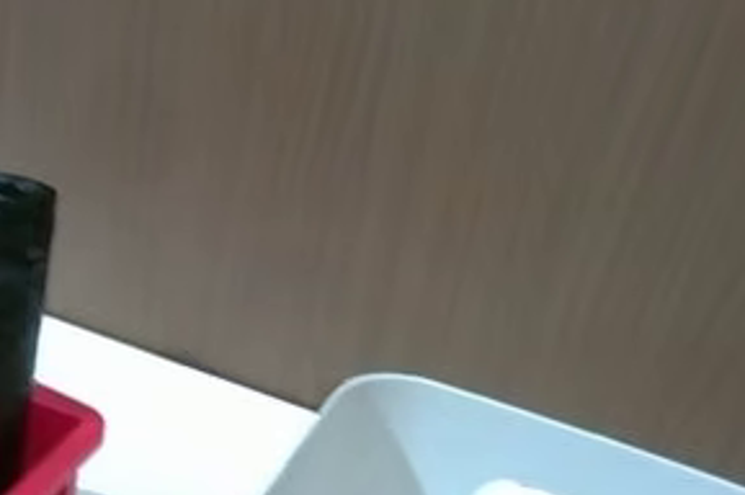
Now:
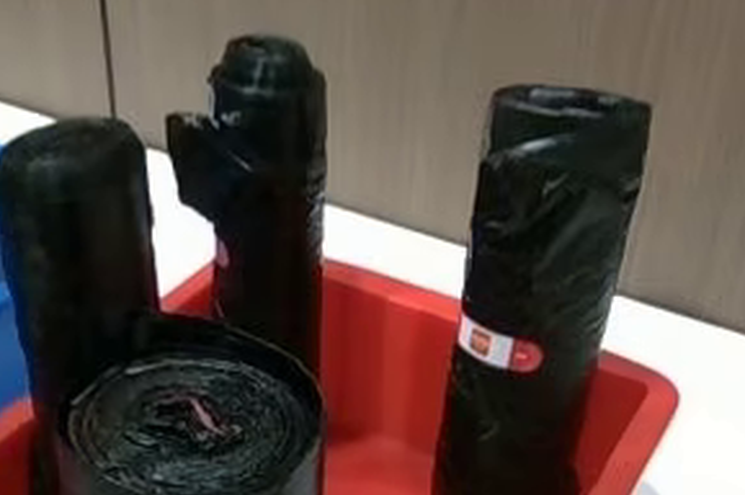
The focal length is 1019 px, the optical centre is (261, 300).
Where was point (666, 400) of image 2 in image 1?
[92, 429]
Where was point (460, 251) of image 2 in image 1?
hidden
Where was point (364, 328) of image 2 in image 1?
out of view
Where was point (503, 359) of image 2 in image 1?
out of view
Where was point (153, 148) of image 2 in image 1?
out of view
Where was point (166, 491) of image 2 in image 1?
out of view
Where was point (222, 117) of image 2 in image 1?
out of view
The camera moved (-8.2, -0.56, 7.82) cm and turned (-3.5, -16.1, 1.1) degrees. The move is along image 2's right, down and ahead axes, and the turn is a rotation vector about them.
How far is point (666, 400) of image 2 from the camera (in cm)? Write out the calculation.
In image 1: (92, 429)
Lens distortion: small
Corrected for the turn = (92, 429) rotated by (3.5, 16.1, -1.1) degrees = (383, 366)
Parallax in x = 383 - 666 = -283 px
Pixels from centre = 383 - 261 = 122 px
Depth = (focal length * move right - pixels from centre * move ahead) / parallax = (1019 * (-8.2) - 122 * 7.82) / (-283) = (-8355.8 - 954.04) / (-283) = -9309.84 / (-283) = 32.9 cm
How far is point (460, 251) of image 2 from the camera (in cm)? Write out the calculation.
In image 1: hidden, so can't triangulate
Depth ≈ 55.0 cm
